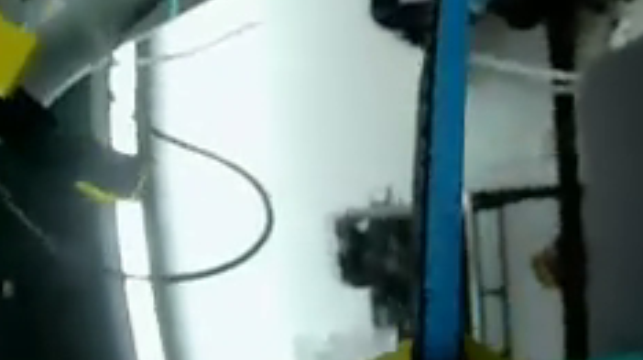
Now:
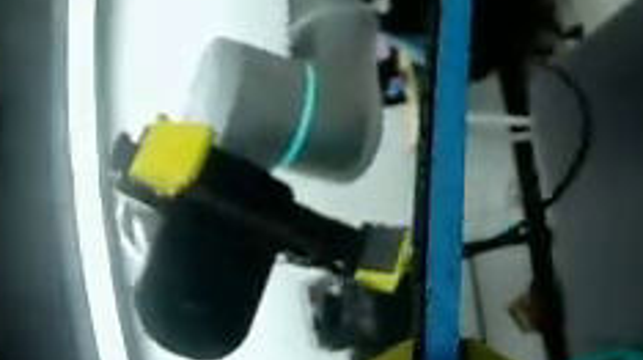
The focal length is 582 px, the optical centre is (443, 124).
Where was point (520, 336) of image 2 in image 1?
[540, 291]
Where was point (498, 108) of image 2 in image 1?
[542, 60]
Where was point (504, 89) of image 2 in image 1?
[550, 41]
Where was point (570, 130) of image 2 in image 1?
[615, 124]
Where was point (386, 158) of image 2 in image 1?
hidden
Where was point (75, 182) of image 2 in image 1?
[112, 99]
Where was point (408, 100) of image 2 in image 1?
hidden
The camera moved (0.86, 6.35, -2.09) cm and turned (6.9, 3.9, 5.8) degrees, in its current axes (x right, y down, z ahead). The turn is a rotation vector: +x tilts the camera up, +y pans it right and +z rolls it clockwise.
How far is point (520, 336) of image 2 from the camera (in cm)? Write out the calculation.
In image 1: (540, 291)
Lens distortion: too large to triangulate
Depth by eye ≈ 312.6 cm
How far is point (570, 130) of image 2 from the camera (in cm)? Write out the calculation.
In image 1: (615, 124)
Lens distortion: small
With the camera's turn undone = (615, 124) rotated by (-6.9, -3.9, -5.8) degrees = (576, 178)
Parallax in y = 178 − 130 = 48 px
Pixels from centre = 178 − 124 = 54 px
Depth = (focal length × move down − pixels from centre × move ahead) / parallax = (582 × 6.35 − 54 × (-2.09)) / 48 = (3695.7 − (-112.86)) / 48 = 3808.56 / 48 = 79.3 cm
